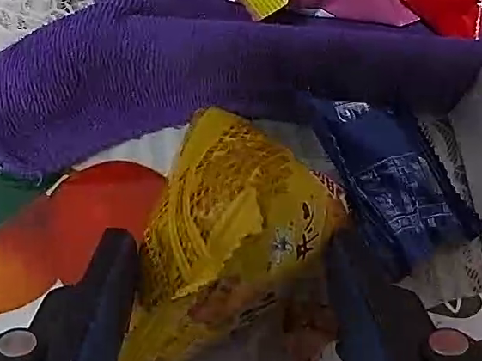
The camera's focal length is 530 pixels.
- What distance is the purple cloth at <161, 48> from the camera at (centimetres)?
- It's about 13.8 centimetres away.
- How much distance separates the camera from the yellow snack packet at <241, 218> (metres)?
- It's roughly 0.099 metres from the lens.
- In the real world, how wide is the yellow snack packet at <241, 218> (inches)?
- Looks like 1.2 inches.
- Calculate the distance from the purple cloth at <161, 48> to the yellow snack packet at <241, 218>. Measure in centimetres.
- roughly 5.7 centimetres
